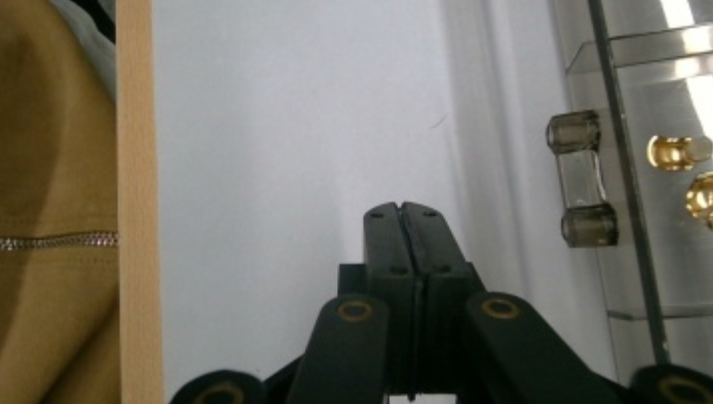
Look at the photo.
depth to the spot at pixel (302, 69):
172 millimetres
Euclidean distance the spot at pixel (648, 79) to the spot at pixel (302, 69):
129 millimetres
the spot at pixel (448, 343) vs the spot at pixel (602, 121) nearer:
the spot at pixel (448, 343)
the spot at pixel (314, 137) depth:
167 millimetres
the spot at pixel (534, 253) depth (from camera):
151 millimetres
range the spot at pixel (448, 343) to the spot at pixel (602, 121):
71 millimetres
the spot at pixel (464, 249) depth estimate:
154 millimetres
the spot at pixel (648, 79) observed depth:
157 millimetres
